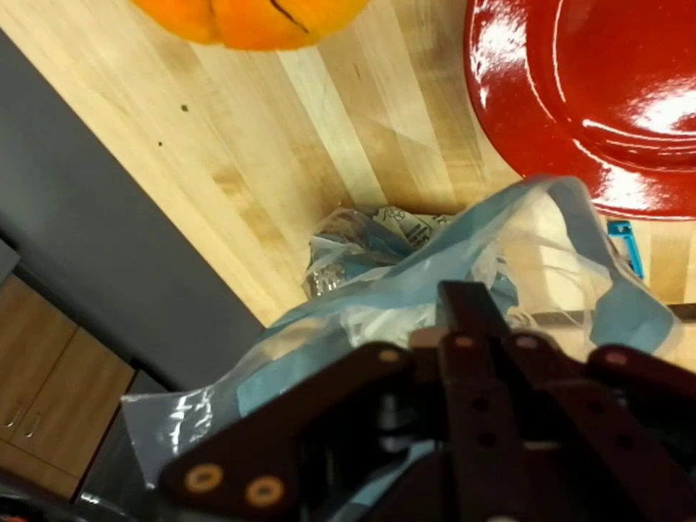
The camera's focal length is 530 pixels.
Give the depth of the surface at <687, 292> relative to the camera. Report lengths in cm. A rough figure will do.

The depth is 43 centimeters.

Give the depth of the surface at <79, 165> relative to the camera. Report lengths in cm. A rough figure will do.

Approximately 213 centimeters.

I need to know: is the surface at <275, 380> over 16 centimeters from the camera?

yes

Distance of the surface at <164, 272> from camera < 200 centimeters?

no

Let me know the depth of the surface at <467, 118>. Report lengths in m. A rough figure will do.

It's 0.34 meters away.

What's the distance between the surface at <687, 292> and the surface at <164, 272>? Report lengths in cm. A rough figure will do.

Around 245 centimeters.

